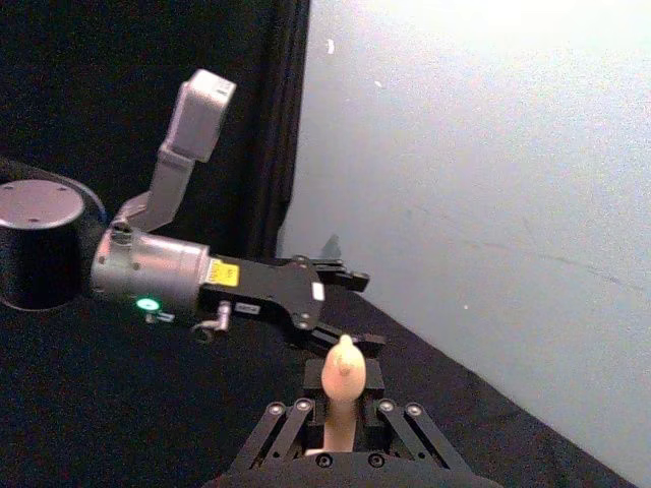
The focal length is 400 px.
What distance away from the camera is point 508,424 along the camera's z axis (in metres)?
0.422

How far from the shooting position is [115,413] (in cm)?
34.5

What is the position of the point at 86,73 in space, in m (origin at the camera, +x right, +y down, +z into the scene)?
(-0.432, -0.312, 0.724)

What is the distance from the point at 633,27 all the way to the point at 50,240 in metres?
0.534

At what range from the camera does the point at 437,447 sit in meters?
0.115

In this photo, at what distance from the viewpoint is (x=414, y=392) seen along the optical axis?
45.2 centimetres

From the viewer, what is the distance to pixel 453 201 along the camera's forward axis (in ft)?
1.833

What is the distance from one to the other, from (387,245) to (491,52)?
0.316 m

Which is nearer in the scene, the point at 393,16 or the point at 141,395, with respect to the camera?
the point at 141,395

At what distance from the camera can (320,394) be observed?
5.59 inches

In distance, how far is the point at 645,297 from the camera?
0.372 metres

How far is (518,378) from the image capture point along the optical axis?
0.474m

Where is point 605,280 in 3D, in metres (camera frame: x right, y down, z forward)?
(0.284, 0.036, 0.400)

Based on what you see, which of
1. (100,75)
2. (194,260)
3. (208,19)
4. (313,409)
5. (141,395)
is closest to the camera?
(313,409)

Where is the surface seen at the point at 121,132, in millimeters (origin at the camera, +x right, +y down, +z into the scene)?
(-395, -218, 778)

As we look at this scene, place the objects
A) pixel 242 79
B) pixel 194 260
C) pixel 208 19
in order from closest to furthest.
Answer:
1. pixel 194 260
2. pixel 208 19
3. pixel 242 79

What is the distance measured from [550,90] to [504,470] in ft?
1.305

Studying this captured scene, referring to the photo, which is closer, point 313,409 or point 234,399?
point 313,409

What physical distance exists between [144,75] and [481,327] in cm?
74.6

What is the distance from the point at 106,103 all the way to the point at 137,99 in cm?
5.7

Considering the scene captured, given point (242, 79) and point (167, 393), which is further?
point (242, 79)

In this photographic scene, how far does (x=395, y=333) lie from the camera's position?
590mm

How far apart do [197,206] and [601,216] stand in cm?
74.4
